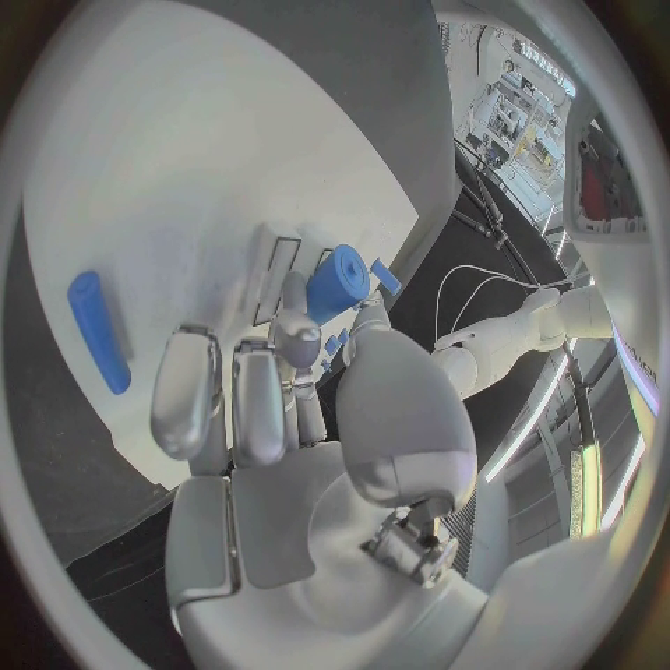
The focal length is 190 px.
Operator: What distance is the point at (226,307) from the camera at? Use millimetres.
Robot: 104 millimetres
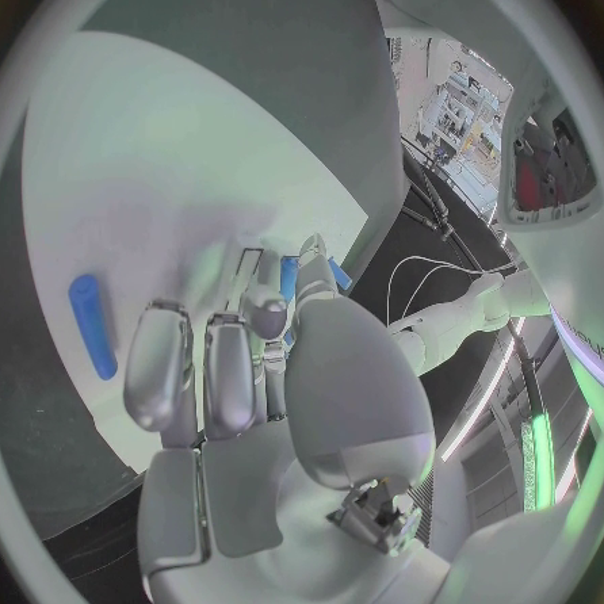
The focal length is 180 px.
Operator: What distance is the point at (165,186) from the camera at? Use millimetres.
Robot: 62 millimetres
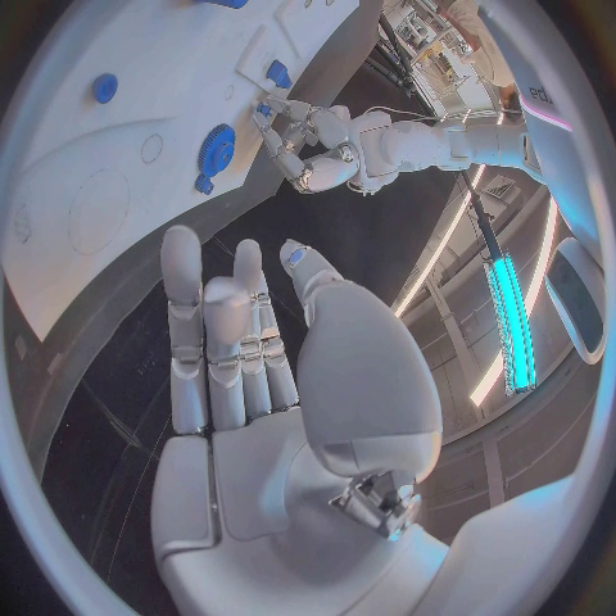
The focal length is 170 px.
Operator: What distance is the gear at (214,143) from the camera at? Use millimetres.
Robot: 160 millimetres
